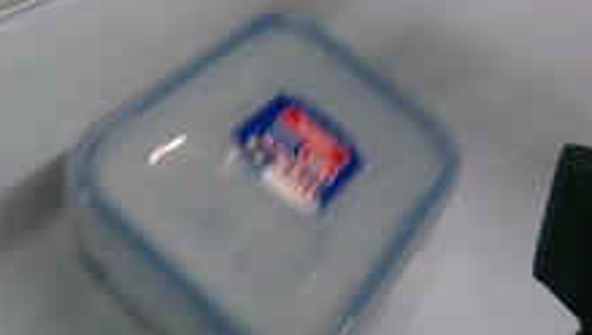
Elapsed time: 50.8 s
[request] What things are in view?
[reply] A clear lidded container with a colourful label, a pale surface and a dark object at the right edge.
[request] Can you tell how far the box at column 266, row 198 is from the camera?
[reply] 6.8 in or so.
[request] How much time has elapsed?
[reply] 50.8 s
[request] What distance separates the spot at pixel column 406, row 195 from the camera?
[reply] I'd say 7.9 in.
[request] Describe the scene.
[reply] A translucent plastic container with a blue-edged lid sits on a pale surface, with a blue, red and white label on top. A dark object, probably part of the gripper, shows at the right edge. The image is rather blurry.
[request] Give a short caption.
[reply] Lidded plastic container on a pale surface
